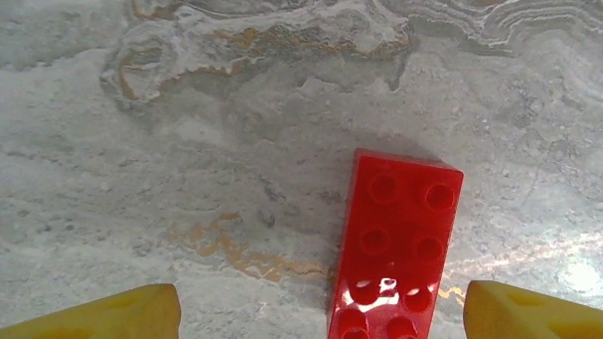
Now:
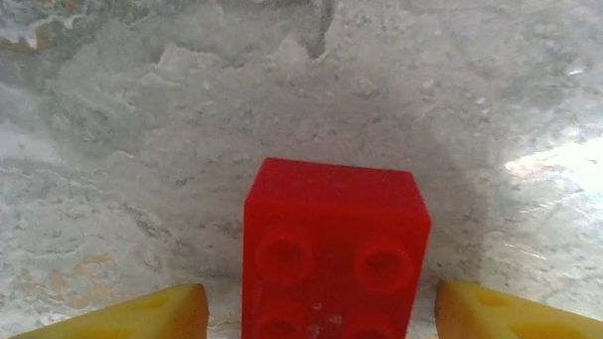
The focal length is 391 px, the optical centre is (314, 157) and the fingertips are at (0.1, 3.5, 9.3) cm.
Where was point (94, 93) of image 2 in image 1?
[258, 102]
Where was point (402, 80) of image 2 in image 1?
[441, 106]
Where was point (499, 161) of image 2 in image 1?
[496, 158]
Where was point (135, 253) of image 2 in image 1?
[258, 212]
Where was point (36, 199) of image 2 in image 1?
[199, 169]
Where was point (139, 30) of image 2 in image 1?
[294, 67]
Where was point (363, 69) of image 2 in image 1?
[419, 98]
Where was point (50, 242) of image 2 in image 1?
[199, 201]
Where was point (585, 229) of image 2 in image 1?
[550, 206]
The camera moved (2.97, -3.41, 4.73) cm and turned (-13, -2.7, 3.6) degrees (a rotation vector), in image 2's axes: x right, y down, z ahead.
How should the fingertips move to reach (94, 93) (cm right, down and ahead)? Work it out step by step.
Match in image 1: (258, 102)
Lens distortion: small
With the camera's turn undone = (258, 102) rotated by (13, 2.7, -3.6) degrees = (268, 11)
Disparity in x = 268 - 94 = 174 px
Pixels from centre = 268 - 314 = -46 px
Depth = (focal length * move right - pixels from centre * move ahead) / disparity = (391 * 2.97 - (-46) * 4.73) / 174 = (1161.27 - (-217.58)) / 174 = 1378.85 / 174 = 7.9 cm
Right of the camera = (x - centre x) * depth / focal length = (94 - 314) * 7.9 / 391 = -4.4 cm
Down from the camera = (y - centre y) * depth / focal length = (93 - 157) * 7.9 / 391 = -1.3 cm
Offset = (right, down, depth) - fingertips = (-4.4, -1.3, 7.9) - (0.1, 3.5, 9.3) = (-4.5, -4.8, -1.4) cm
Between the fingers? no
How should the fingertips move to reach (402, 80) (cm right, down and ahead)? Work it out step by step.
Match in image 1: (441, 106)
Lens distortion: small
With the camera's turn undone = (441, 106) rotated by (13, 2.7, -3.6) degrees = (464, 0)
Disparity in y = 0 - 80 = -80 px
Pixels from centre = 0 - 157 = -157 px
Depth = (focal length * move down - pixels from centre * move ahead) / disparity = (391 * (-3.41) - (-157) * 4.73) / (-80) = (-1333.31 - (-742.61)) / (-80) = -590.7 / (-80) = 7.4 cm
Right of the camera = (x - centre x) * depth / focal length = (402 - 314) * 7.4 / 391 = 1.7 cm
Down from the camera = (y - centre y) * depth / focal length = (80 - 157) * 7.4 / 391 = -1.5 cm
Offset = (right, down, depth) - fingertips = (1.7, -1.5, 7.4) - (0.1, 3.5, 9.3) = (1.6, -5.0, -1.9) cm
Between the fingers? no
